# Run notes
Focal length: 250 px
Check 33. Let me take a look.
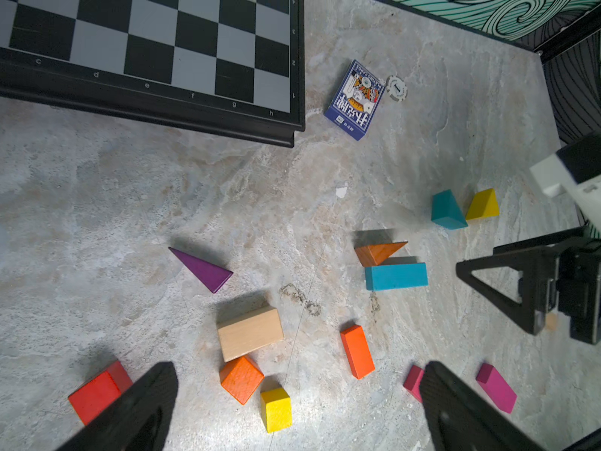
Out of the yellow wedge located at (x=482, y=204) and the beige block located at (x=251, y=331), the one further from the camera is the yellow wedge.
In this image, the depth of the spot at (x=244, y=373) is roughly twenty-three centimetres.
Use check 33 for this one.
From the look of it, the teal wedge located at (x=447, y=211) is thirty-six centimetres from the camera.
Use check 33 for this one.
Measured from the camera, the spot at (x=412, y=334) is thirty-four centimetres away.
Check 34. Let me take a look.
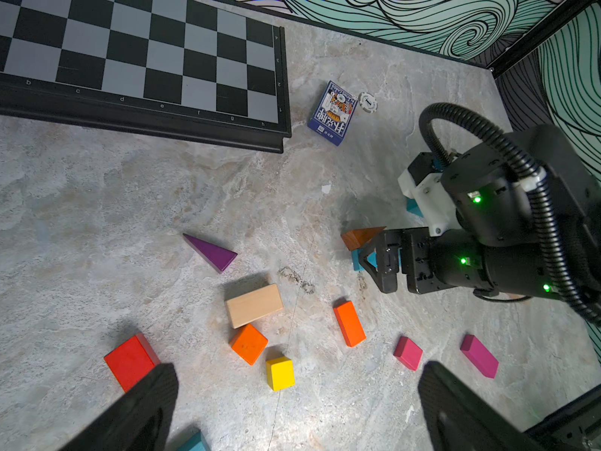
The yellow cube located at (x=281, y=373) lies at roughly twenty-seven centimetres from the camera.
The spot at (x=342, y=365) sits thirty-two centimetres from the camera.
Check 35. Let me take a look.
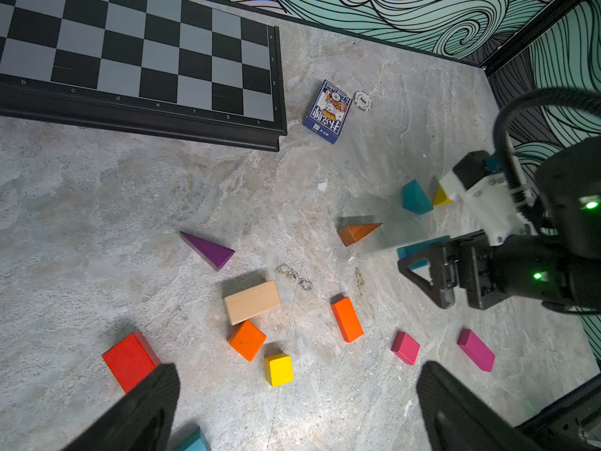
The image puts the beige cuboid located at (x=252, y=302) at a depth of twenty-eight centimetres.
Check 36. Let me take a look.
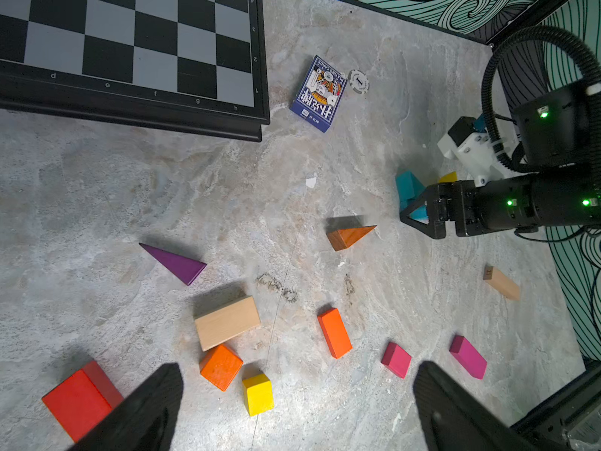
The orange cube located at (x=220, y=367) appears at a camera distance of twenty-three centimetres.
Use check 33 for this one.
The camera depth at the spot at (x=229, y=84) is twenty-six centimetres.
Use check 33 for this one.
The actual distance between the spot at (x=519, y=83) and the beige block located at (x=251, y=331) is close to sixty-eight centimetres.
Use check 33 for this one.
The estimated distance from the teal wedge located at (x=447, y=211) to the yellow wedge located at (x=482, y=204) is nine centimetres.
